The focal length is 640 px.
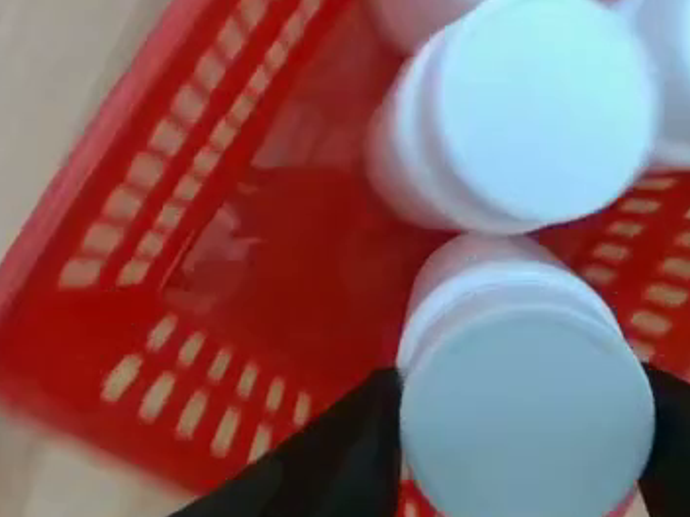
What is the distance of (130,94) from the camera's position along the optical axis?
103 millimetres

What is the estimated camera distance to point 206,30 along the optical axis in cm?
10.9

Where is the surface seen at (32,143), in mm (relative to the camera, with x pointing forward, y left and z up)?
(159, 70, 26)

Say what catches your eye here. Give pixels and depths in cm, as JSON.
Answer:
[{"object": "red basket", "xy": [51, 308], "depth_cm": 11.4}, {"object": "pill bottle", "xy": [526, 396], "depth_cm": 8.5}]

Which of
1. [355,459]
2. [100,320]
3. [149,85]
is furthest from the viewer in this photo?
[100,320]

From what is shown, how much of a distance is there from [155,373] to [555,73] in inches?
3.60

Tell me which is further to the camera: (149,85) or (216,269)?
(216,269)

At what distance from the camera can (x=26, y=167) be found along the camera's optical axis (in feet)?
0.523

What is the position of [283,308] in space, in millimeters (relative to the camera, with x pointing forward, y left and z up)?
(163, 15, -13)

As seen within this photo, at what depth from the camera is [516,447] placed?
0.086 metres

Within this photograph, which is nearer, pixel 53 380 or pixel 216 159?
pixel 53 380

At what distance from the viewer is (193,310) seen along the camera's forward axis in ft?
0.528

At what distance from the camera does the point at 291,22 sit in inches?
5.93

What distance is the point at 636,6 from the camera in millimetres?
102

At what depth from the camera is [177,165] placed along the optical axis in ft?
0.437

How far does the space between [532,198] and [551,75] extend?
18 millimetres

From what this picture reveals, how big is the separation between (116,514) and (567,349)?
13.1 centimetres

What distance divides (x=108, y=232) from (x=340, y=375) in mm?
68
